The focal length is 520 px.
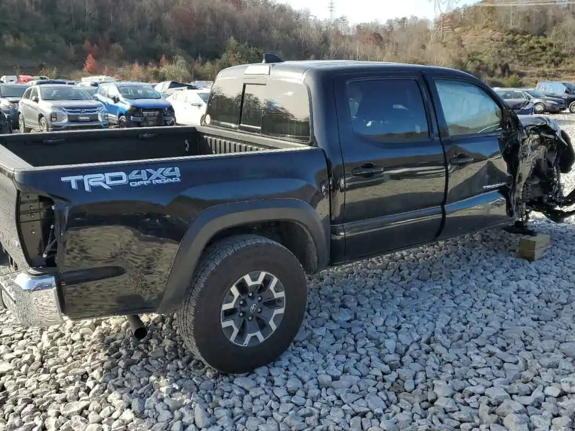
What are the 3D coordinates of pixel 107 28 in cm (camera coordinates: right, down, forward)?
(-2149, -2234, 6153)

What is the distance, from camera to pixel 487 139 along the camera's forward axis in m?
4.79

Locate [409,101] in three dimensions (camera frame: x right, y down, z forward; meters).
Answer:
(0.99, -0.93, 4.25)

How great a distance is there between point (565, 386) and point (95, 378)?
9.67 ft

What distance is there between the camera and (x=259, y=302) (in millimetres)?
3367

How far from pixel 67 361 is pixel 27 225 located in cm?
124

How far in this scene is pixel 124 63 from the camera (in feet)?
179

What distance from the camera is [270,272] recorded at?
335 centimetres

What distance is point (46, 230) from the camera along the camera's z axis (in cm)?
278

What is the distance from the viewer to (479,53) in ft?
219

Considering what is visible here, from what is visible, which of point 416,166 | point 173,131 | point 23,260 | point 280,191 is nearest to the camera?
point 23,260

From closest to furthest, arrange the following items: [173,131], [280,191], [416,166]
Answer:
[280,191] < [416,166] < [173,131]

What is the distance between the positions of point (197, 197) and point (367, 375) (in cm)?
160

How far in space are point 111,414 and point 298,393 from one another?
3.63ft

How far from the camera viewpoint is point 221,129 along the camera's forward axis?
4.73m

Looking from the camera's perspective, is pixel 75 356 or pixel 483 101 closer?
pixel 75 356

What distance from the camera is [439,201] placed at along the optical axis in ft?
14.4

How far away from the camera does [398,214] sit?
4108 millimetres

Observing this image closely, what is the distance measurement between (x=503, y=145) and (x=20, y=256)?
425 cm

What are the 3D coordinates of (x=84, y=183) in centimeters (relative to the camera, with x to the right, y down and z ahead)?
(-107, -17, 273)

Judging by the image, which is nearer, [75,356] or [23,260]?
[23,260]

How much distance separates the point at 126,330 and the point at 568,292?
381 centimetres

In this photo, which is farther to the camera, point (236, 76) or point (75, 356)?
point (236, 76)
